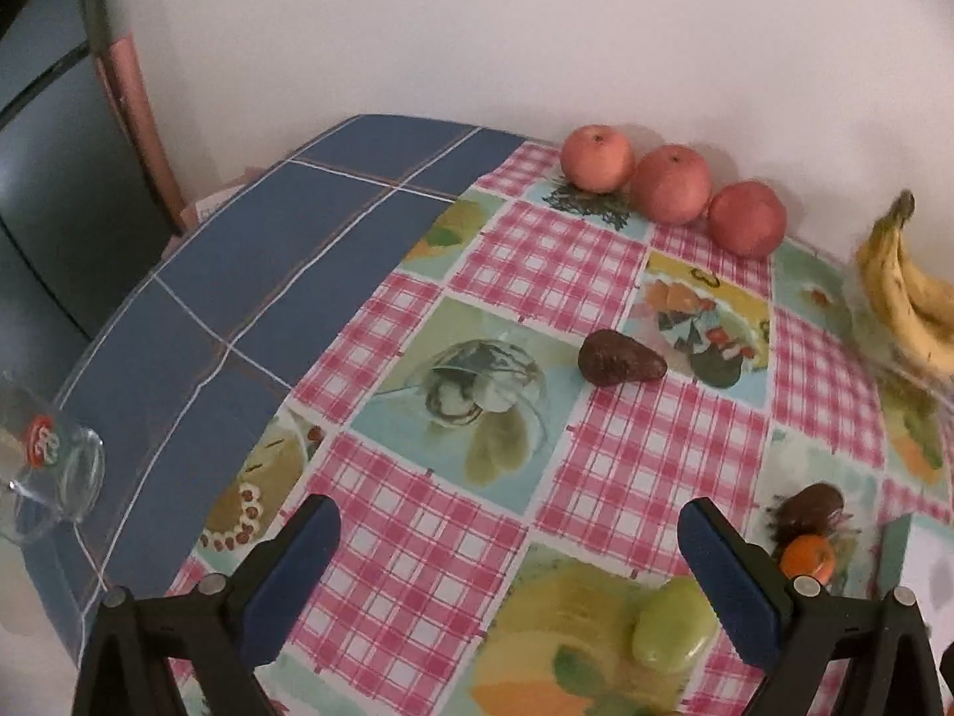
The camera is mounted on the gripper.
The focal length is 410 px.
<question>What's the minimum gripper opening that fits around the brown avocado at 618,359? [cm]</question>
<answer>3.0 centimeters</answer>
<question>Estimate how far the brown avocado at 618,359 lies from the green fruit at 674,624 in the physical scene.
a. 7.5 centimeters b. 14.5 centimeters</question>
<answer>b</answer>
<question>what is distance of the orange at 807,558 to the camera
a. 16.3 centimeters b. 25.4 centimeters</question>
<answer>a</answer>
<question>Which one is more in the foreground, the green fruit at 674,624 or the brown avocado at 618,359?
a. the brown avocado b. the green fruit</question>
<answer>b</answer>
